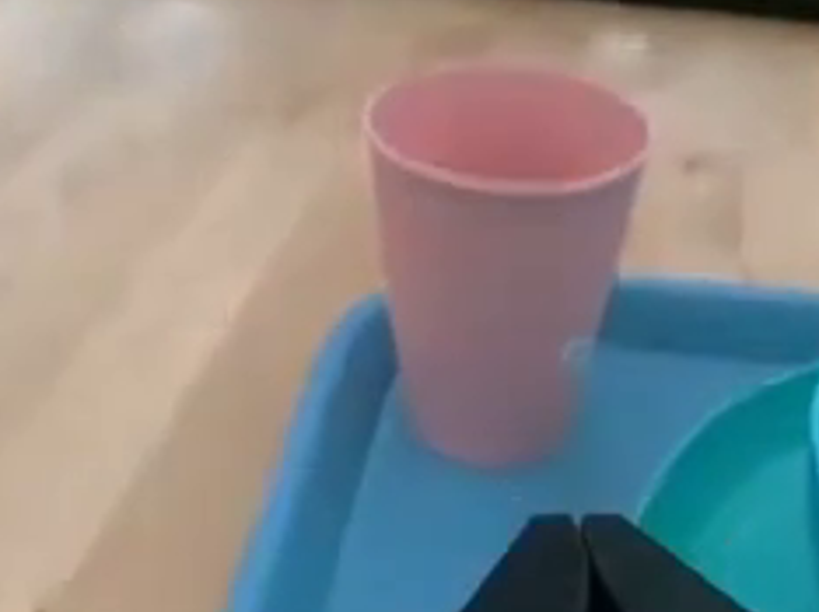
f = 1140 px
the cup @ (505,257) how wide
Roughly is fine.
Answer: roughly 7 cm
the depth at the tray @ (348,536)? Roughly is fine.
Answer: roughly 32 cm
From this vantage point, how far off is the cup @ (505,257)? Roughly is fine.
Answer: roughly 30 cm
